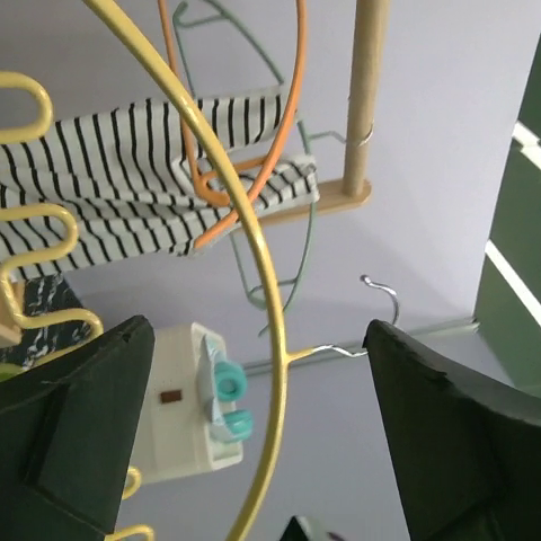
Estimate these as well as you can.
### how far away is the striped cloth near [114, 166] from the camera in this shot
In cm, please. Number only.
46.6

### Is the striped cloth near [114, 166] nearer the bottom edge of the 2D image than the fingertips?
no

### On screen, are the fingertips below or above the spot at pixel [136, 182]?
below

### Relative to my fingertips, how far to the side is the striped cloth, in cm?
16.3 left

